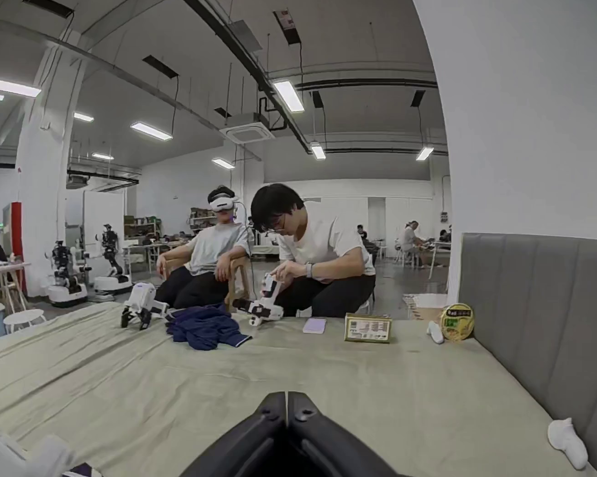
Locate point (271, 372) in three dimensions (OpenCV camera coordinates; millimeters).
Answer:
(-68, 340, 597)

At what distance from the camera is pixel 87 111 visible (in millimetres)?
5663

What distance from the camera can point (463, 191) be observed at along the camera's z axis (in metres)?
1.196

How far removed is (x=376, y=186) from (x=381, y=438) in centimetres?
894.1

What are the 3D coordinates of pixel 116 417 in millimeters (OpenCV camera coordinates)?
(-374, 347, 349)

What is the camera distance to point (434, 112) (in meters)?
7.622

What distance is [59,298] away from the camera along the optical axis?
248.1 cm

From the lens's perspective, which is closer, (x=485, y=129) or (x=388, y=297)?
(x=485, y=129)

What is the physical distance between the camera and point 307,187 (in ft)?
29.691

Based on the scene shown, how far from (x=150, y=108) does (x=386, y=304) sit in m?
8.331

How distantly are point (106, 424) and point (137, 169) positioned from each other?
40.360ft

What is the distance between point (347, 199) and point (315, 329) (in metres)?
8.223

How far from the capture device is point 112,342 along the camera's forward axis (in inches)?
27.94

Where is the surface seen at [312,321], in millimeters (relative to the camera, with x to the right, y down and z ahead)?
(60, 335, 1017)

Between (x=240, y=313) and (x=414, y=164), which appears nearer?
(x=240, y=313)

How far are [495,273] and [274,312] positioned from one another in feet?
2.723

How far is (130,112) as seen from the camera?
6562 millimetres

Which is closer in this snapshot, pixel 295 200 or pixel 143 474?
pixel 143 474

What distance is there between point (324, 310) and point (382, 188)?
8.241 meters

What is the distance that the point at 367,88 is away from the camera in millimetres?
6922

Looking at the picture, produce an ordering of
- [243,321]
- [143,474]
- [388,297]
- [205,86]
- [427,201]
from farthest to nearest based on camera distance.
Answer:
[427,201] > [205,86] > [388,297] > [243,321] > [143,474]

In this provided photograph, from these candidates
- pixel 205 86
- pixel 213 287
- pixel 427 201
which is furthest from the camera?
pixel 427 201

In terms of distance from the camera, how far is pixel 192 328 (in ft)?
2.605
